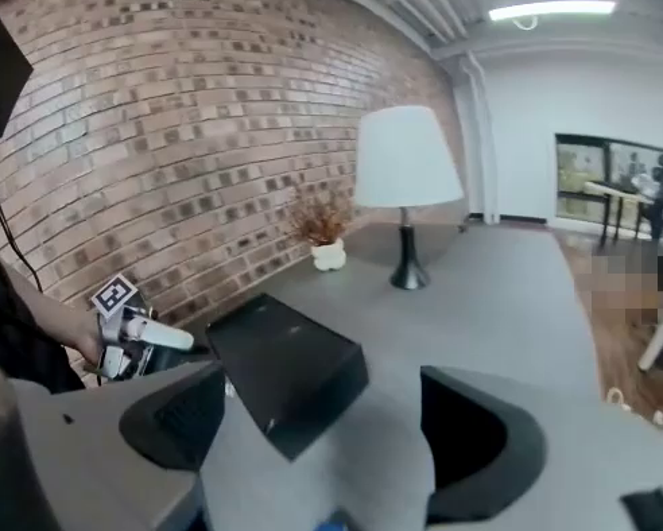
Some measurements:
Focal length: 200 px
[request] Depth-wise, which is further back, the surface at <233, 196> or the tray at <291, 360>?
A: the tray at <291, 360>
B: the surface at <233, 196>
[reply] B
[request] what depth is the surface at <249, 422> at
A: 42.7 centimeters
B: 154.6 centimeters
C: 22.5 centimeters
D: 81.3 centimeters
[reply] C
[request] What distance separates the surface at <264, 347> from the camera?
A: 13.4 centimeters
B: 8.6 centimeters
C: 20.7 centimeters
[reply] C
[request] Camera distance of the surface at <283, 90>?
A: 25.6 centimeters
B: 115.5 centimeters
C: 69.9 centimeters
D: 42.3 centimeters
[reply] C
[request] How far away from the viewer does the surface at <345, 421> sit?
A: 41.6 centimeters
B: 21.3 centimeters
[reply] B
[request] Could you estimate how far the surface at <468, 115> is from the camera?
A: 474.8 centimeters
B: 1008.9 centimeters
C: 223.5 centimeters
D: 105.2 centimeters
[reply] C
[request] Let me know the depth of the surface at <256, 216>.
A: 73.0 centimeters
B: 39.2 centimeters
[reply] A
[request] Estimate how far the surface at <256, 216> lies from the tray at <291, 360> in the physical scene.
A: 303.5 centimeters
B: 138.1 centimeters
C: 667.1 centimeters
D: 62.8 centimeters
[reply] D
